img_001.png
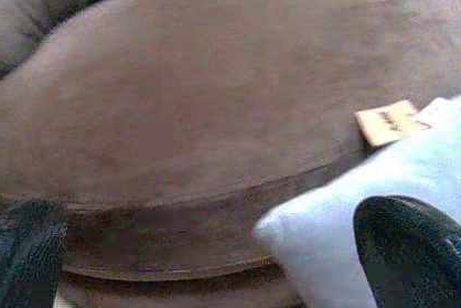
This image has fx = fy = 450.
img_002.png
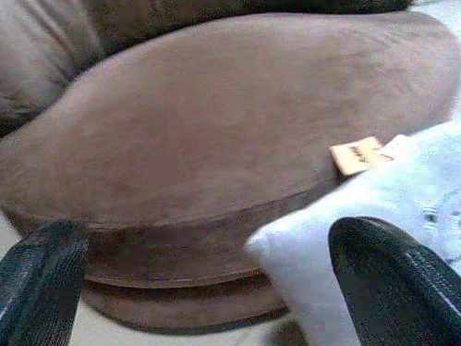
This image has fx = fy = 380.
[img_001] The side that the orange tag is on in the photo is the right.
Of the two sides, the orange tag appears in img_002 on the right.
